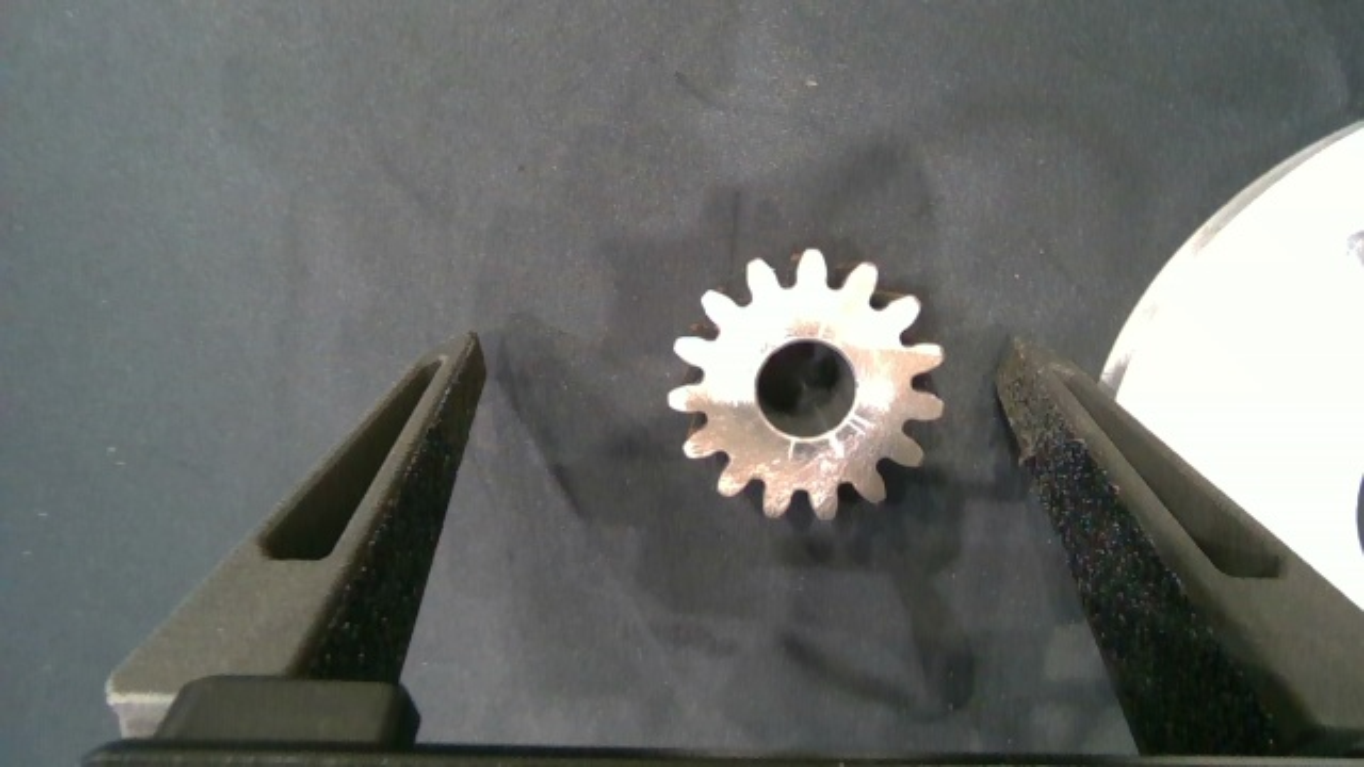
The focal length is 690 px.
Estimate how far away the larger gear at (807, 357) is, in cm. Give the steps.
True size ≈ 4.2 cm
Edge pixels: (802, 488), (813, 249)
Apparent size = √((813 - 802)² + (488 - 249)²) = 239 px
Distance from the camera = focal length × true size / apparent size = 690 × 4.2 / 239 = 12.1 cm
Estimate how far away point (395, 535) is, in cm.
8.5
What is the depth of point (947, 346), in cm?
12.8
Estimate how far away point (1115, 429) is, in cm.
9.7
